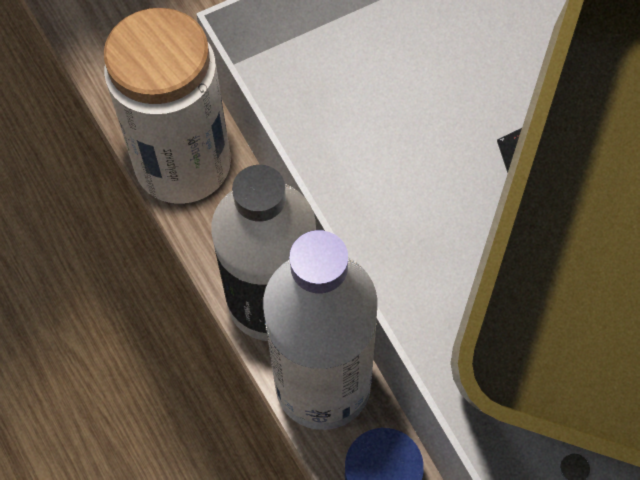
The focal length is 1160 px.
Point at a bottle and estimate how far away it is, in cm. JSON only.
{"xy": [256, 240], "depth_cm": 67.4}
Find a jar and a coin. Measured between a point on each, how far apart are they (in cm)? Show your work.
Jar: at (168, 104), depth ≈ 71.9 cm
Coin: at (574, 467), depth ≈ 74.2 cm
Difference across the image ≈ 34.4 cm
Depth difference = 74.2 - 71.9 = 2.3 cm
Total distance = √(difference across the image² + depth difference²) = √(34.4² + 2.3²) = 34.5 cm
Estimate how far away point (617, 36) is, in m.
0.744
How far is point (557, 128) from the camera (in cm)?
74.1
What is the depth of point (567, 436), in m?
0.640
